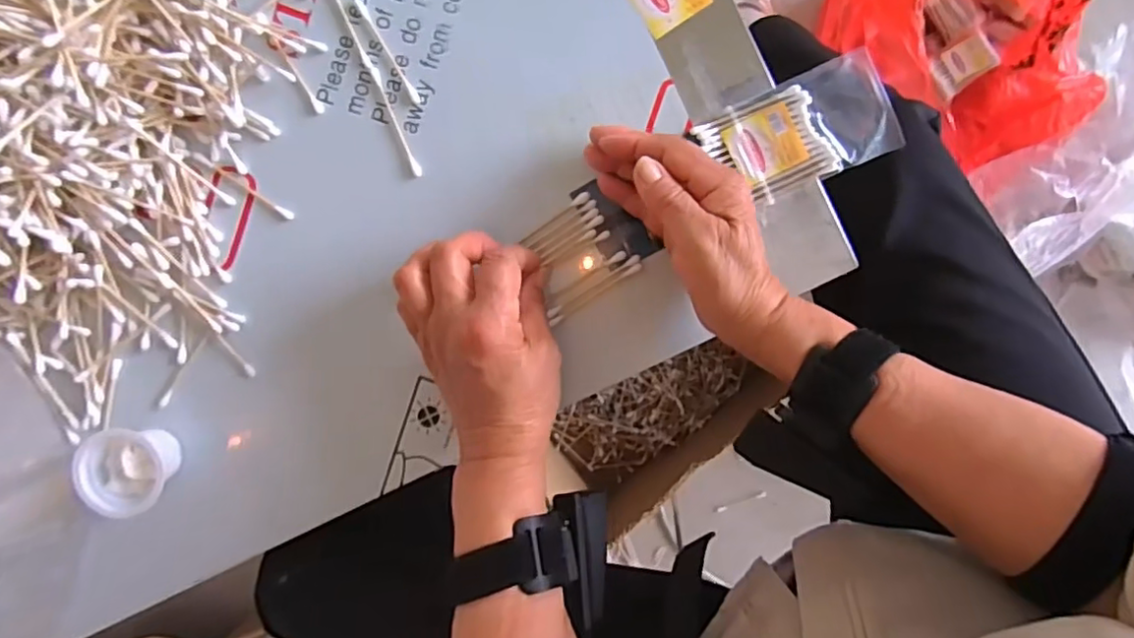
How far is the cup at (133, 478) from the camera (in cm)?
38.3
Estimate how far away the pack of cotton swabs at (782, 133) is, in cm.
38.4
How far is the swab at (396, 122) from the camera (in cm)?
38.6
